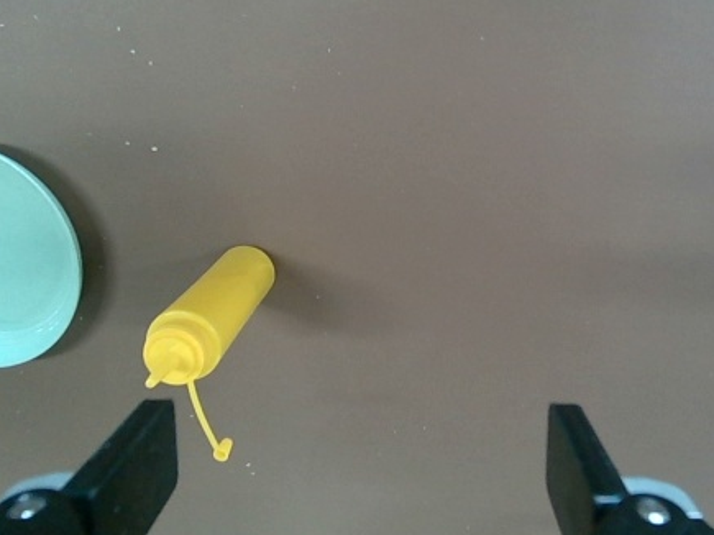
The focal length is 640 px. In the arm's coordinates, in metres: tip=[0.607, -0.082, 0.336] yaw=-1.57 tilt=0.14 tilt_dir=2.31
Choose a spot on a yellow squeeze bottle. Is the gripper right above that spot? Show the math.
Yellow squeeze bottle: at (192, 335)
Spot straight below the gripper: (435, 174)
Gap right in the picture: about -0.141 m
Gap up in the picture: about -0.075 m
Picture right, in the arm's axes = (cos(yaw), sin(yaw)) = (cos(-1.57), sin(-1.57)) = (0.001, -1.000)
Picture up, in the arm's axes = (-sin(yaw), cos(yaw)) = (1.000, 0.001)
Move = gap right * picture right + gap up * picture up = -0.141 * (0.001, -1.000) + (-0.075) * (1.000, 0.001) = (-0.075, 0.141) m
New position = tip + move = (0.607, -0.082) + (-0.075, 0.141) = (0.532, 0.059) m
Distance to move = sqrt((-0.075)^2 + 0.141^2) = 0.160 m
Lined up (within 0.02 m)? 0.160 >= 0.02, so no
